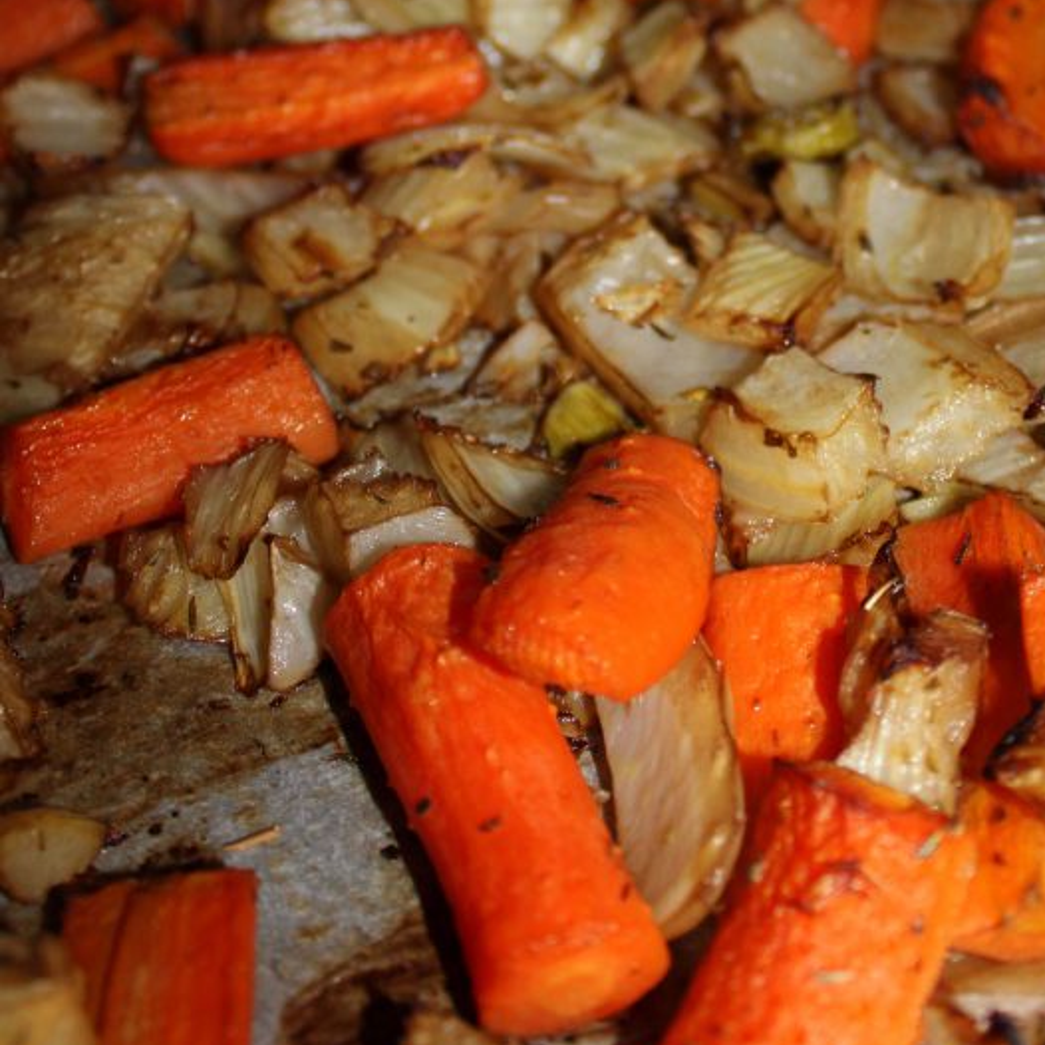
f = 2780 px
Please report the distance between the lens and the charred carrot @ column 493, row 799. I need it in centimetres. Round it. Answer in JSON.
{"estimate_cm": 34}

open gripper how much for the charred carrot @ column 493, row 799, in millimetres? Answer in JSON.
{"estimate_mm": 21}

